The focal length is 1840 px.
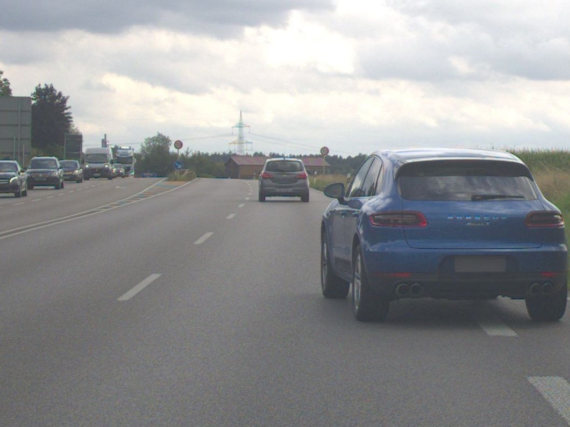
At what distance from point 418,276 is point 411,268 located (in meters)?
0.13

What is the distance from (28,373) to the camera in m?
12.8

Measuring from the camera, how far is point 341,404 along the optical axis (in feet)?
37.0

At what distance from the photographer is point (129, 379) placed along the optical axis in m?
12.4

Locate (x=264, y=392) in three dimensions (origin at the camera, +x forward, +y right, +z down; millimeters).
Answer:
(11788, -130, 1135)

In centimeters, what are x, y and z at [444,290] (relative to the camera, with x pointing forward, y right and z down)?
(1559, 136, 65)

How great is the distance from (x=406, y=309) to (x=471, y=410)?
193 inches

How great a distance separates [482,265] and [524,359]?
1670 mm

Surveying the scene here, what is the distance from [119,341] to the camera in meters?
15.0

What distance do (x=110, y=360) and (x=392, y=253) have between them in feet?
10.3

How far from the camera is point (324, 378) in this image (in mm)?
12642

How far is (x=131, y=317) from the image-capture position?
17077 millimetres

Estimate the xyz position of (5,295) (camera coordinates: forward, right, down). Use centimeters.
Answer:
(2003, -301, 88)

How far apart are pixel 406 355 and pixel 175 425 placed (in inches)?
155

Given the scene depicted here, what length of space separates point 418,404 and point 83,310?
7.30 metres

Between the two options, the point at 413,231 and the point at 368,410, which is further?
the point at 413,231

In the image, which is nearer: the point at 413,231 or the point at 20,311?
the point at 413,231

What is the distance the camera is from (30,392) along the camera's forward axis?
11.8 m

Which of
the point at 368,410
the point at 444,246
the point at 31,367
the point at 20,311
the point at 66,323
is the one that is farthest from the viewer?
the point at 20,311

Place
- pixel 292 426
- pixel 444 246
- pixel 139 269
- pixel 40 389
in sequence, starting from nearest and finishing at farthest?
pixel 292 426
pixel 40 389
pixel 444 246
pixel 139 269

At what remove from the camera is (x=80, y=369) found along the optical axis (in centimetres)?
1313

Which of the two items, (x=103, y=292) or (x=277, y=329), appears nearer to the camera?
(x=277, y=329)

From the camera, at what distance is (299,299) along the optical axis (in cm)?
1921
